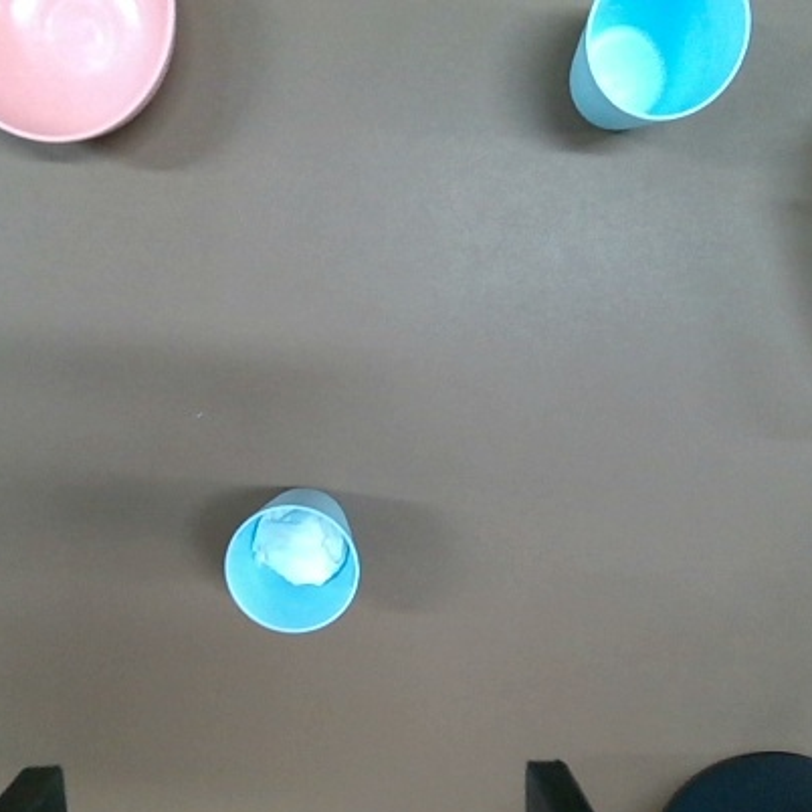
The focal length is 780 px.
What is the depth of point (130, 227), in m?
0.478
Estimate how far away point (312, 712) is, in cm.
55.5
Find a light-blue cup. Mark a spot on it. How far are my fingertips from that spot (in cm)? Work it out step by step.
Where the fingertips would meet: at (298, 772), depth ≈ 16.4 cm
Light-blue cup: at (653, 59), depth ≈ 43.9 cm
Forward = object depth - fingertip depth = 43.9 - 16.4 = 27.5 cm
Right of the fingertips ≈ 18.3 cm
Down from the fingertips ≈ -30.2 cm
Distance = √(forward² + right² + down²) = √(27.5² + 18.3² + (-30.2)²) = 44.8 cm
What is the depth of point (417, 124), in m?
0.456
